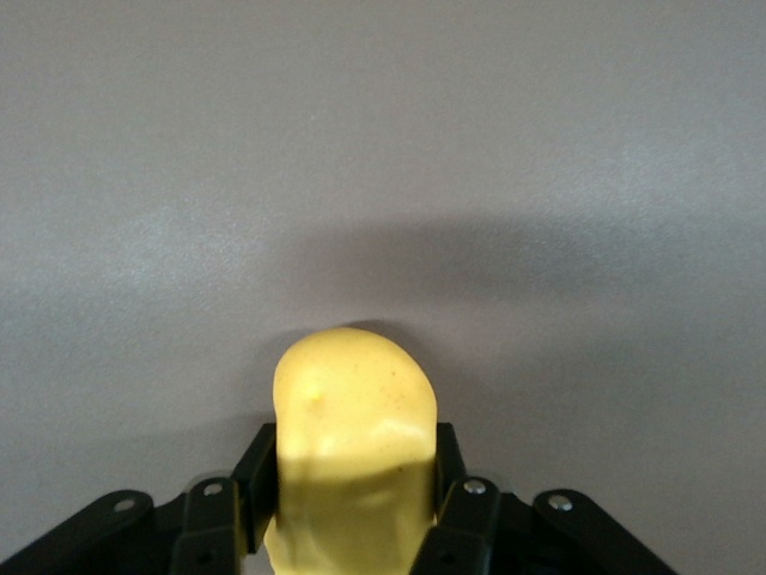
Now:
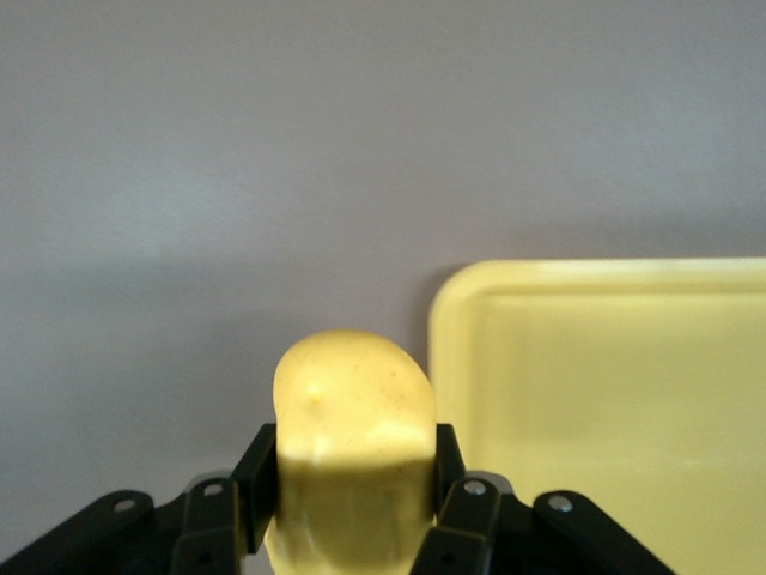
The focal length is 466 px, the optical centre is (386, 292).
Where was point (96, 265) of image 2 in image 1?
[488, 378]
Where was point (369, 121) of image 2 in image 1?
out of view
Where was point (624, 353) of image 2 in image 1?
out of view
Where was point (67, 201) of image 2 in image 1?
[437, 265]
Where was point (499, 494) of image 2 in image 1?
on the gripper
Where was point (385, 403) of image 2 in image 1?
moved
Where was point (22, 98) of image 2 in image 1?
[364, 80]
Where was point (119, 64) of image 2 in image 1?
[553, 22]
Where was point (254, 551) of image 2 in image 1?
on the gripper
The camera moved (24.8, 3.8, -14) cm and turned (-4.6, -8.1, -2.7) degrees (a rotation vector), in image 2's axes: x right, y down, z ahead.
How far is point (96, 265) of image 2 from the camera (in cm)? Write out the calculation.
In image 1: (488, 378)
Lens distortion: small
Corrected for the turn = (488, 378) rotated by (4.6, 8.1, 2.7) degrees = (555, 349)
Parallax in x = 555 - 96 = 459 px
Pixels from centre = 555 - 386 = 169 px
Depth = (focal length * move right - pixels from centre * move ahead) / parallax = (466 * 24.8 - 169 * (-14)) / 459 = (11556.8 - (-2366)) / 459 = 13922.8 / 459 = 30.3 cm
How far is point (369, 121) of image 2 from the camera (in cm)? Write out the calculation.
In image 1: out of view, so can't triangulate
Depth ~ 27.2 cm
